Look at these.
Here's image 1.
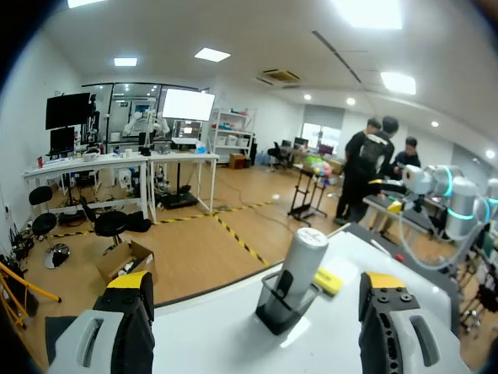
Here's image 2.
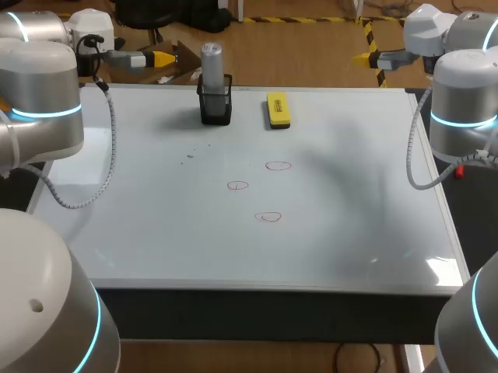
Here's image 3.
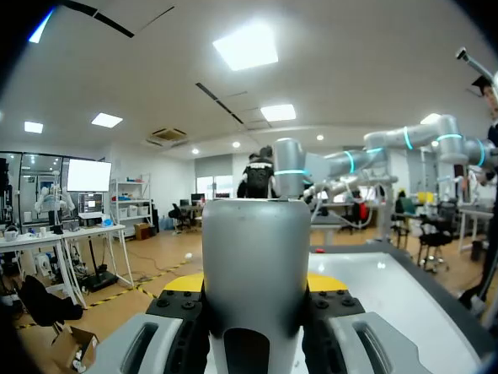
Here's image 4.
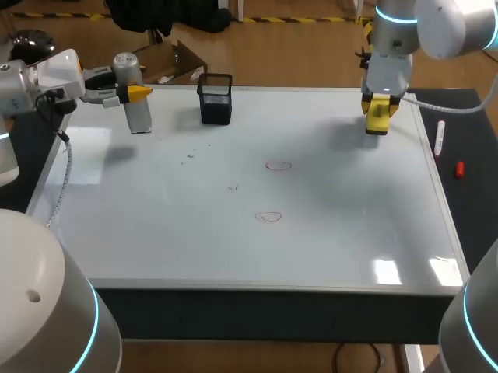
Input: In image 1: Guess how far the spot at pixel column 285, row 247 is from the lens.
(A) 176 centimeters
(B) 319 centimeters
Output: (A)
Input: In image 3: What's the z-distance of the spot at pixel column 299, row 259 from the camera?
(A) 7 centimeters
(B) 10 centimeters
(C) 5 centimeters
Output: (A)
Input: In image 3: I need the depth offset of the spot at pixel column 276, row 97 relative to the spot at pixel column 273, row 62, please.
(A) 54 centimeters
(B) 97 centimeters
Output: (B)
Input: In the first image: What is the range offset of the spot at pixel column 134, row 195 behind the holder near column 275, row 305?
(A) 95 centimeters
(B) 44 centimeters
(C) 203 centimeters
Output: (C)
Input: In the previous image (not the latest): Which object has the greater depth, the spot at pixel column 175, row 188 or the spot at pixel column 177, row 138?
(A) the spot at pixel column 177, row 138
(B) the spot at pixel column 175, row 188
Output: (B)
